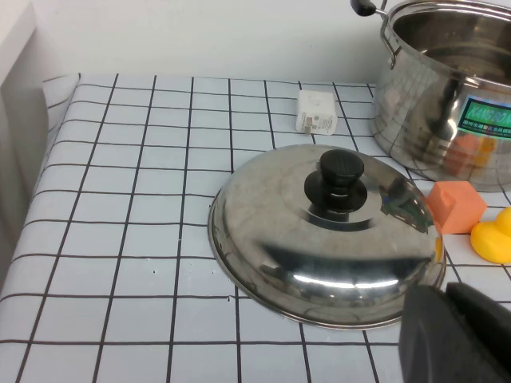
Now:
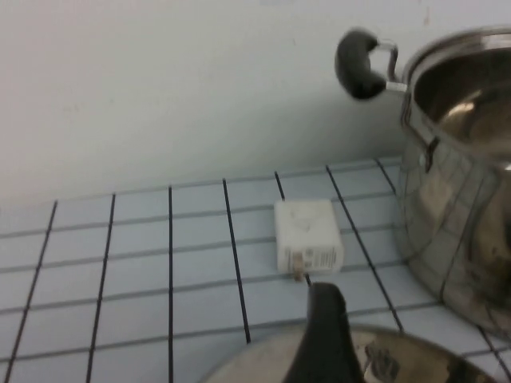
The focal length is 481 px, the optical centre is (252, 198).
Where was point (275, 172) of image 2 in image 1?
[298, 81]
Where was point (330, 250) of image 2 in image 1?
[329, 118]
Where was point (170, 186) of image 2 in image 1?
[229, 78]
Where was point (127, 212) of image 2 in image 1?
[201, 88]
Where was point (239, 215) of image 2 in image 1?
[273, 100]
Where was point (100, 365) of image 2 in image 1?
[193, 154]
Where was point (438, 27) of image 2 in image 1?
out of view
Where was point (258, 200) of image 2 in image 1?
[286, 94]
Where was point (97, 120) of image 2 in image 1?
[189, 23]
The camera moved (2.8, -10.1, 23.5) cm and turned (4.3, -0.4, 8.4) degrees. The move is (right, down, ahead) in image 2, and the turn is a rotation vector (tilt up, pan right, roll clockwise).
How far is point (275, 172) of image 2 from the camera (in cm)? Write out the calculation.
Same point in image 1: (298, 81)
Lens distortion: small
Without the rotation = (298, 81) rotated by (-4.3, 0.4, -8.4) degrees = (286, 113)
Parallax in y = 113 − 172 = -59 px
Pixels from centre = 113 − 198 = -85 px
Depth = (focal length × move down − pixels from centre × move ahead) / parallax = (481 × (-10.1) − (-85) × 23.5) / (-59) = (-4858.1 − (-1997.5)) / (-59) = -2860.6 / (-59) = 48.5 cm
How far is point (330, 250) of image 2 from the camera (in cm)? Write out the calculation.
Same point in image 1: (329, 118)
Lens distortion: small
Without the rotation = (329, 118) rotated by (-4.3, 0.4, -8.4) degrees = (322, 144)
Parallax in y = 144 − 250 = -106 px
Pixels from centre = 144 − 198 = -54 px
Depth = (focal length × move down − pixels from centre × move ahead) / parallax = (481 × (-10.1) − (-54) × 23.5) / (-106) = (-4858.1 − (-1269)) / (-106) = -3589.1 / (-106) = 33.9 cm
